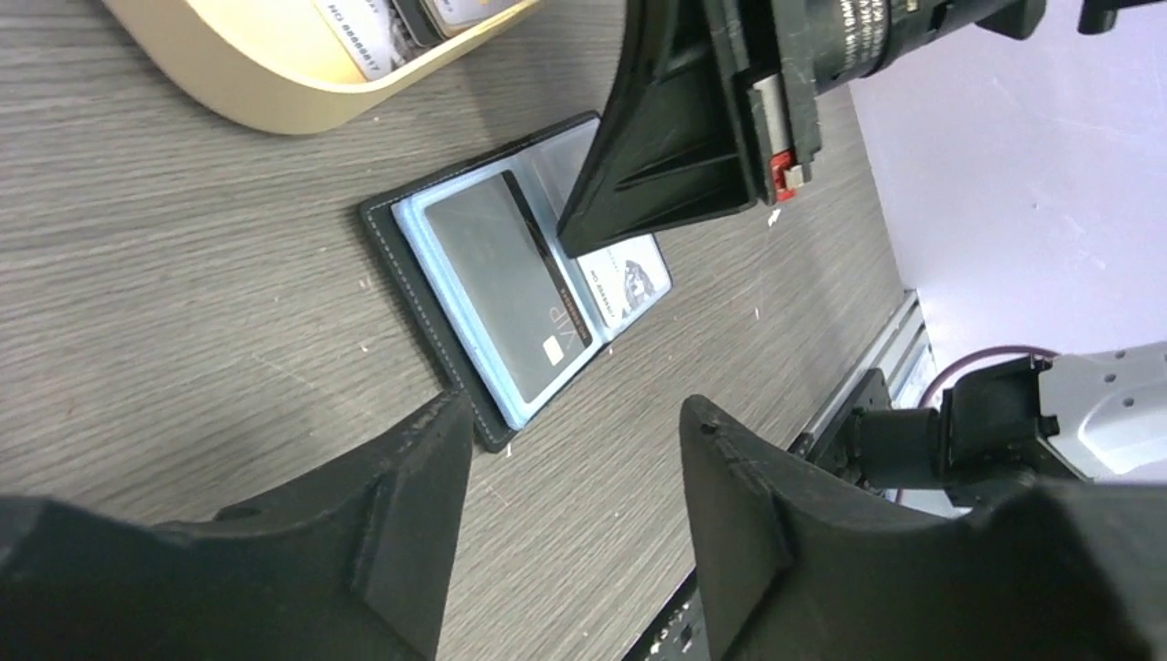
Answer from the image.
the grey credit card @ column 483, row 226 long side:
0.084 metres
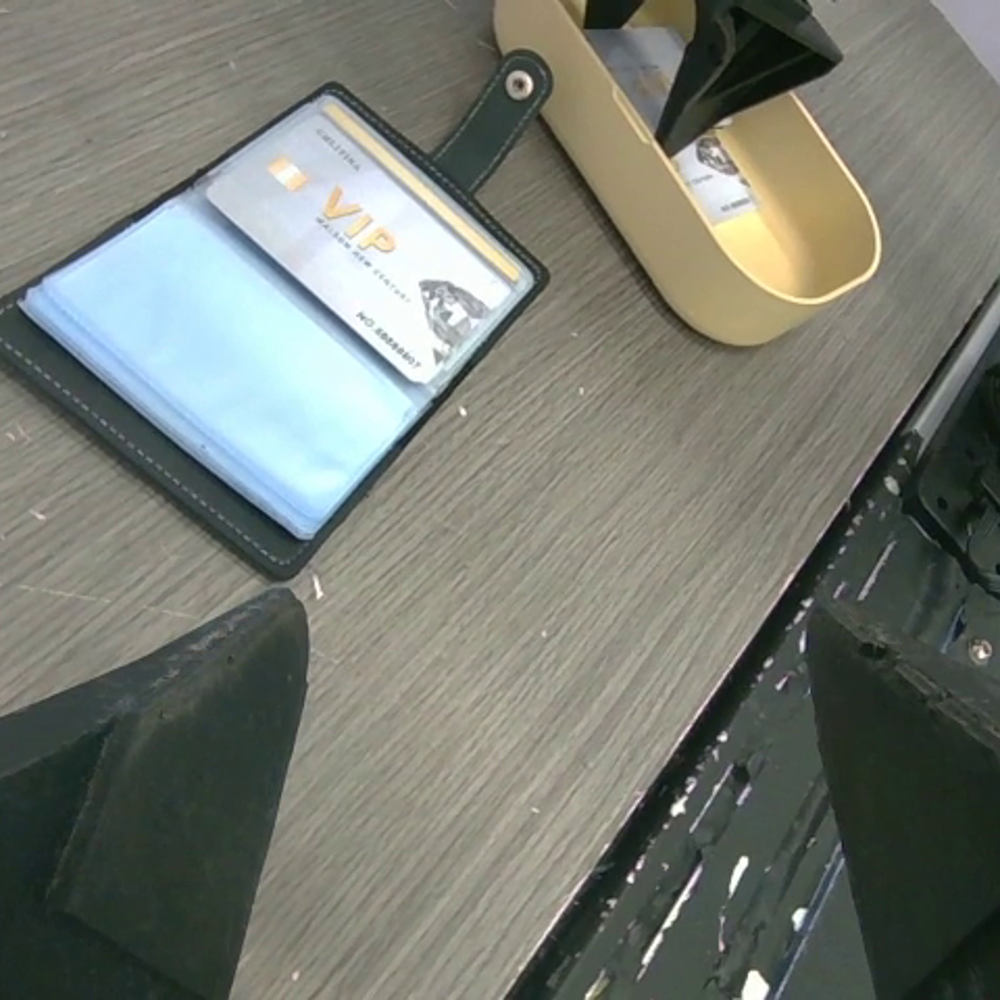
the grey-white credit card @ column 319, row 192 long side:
0.094 metres
